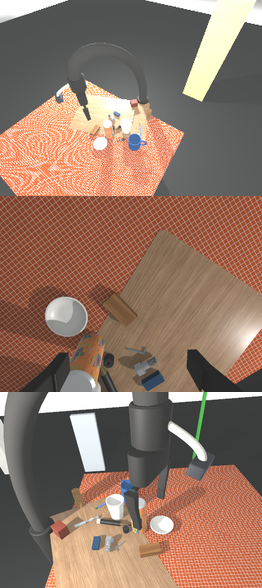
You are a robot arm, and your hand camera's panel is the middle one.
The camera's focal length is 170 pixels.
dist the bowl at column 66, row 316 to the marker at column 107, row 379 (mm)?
163

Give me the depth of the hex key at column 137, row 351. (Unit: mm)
377

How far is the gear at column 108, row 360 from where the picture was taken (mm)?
357

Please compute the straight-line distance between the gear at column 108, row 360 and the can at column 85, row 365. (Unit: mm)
110

